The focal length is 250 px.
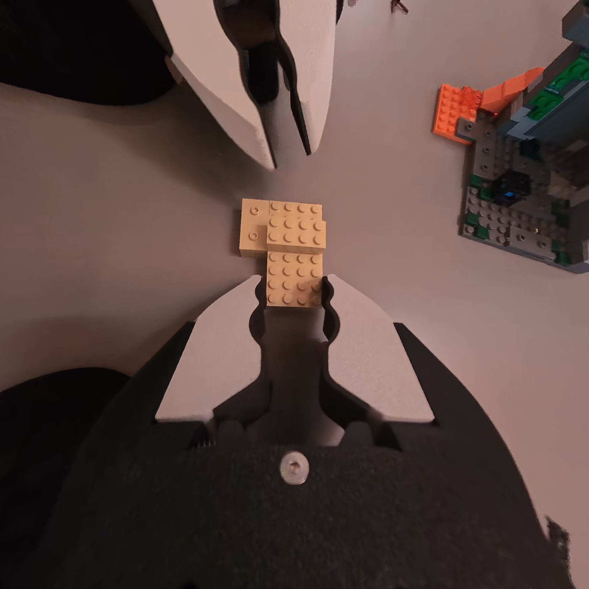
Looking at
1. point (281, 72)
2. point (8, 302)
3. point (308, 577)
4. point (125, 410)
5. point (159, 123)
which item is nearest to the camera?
point (308, 577)

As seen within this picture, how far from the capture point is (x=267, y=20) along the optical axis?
12.9cm

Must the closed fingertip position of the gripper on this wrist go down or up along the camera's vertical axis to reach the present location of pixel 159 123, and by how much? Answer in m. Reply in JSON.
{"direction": "up", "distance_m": 0.106}

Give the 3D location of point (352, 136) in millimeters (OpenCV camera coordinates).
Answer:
(43, -117, 184)

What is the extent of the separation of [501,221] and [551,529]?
190mm

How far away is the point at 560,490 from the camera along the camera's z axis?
146 millimetres

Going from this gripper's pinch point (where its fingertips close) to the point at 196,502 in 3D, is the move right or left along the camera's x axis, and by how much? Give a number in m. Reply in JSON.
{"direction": "left", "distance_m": 0.018}

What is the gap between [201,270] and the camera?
14.8cm

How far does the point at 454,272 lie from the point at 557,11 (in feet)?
1.047

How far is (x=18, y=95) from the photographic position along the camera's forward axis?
15.6 centimetres

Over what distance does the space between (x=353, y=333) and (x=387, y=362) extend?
0.015m

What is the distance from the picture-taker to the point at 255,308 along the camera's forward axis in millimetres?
101

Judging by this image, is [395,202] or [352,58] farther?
[352,58]

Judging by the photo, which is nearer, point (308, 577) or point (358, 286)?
point (308, 577)

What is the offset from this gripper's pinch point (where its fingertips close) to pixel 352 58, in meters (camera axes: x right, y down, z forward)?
(0.047, -0.183, 0.056)

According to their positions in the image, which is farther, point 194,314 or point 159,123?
point 159,123

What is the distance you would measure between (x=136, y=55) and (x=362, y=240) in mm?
184

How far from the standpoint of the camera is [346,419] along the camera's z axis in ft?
0.234

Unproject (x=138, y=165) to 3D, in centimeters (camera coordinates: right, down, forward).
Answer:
(-9.9, -8.2, 15.7)

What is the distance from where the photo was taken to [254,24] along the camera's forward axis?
0.130 m

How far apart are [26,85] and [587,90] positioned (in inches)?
14.03

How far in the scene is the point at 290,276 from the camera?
140mm

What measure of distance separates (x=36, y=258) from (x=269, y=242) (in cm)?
13.1

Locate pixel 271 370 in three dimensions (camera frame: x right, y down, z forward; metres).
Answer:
(-0.013, 0.044, 0.141)

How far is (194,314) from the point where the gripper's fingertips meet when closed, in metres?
0.061

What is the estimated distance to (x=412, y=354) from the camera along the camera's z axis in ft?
0.263

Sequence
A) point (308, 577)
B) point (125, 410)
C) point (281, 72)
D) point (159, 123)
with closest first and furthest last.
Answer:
point (308, 577) < point (125, 410) < point (159, 123) < point (281, 72)
